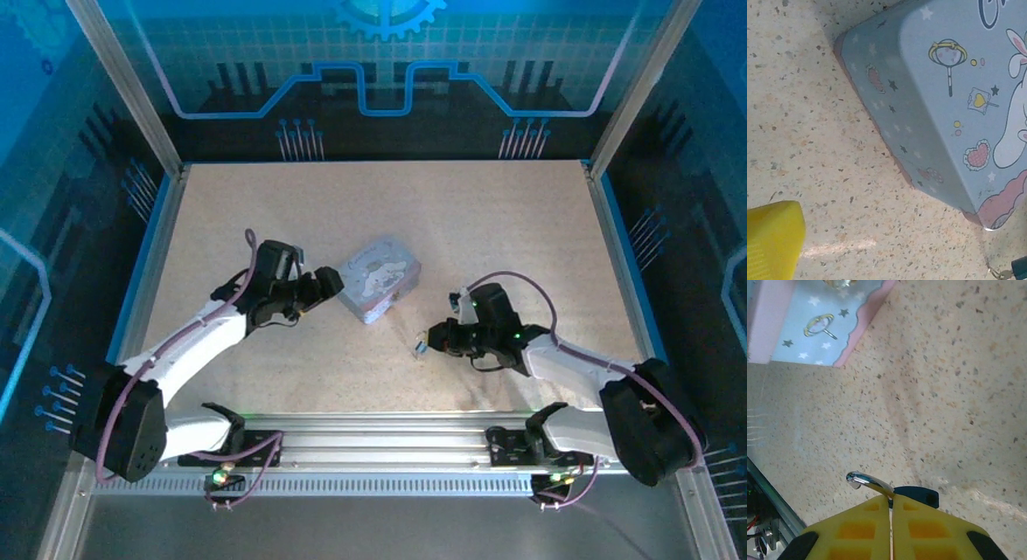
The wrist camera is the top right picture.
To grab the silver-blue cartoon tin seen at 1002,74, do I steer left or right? right
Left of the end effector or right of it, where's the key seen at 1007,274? right
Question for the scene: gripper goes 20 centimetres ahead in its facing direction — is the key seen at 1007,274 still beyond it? No.
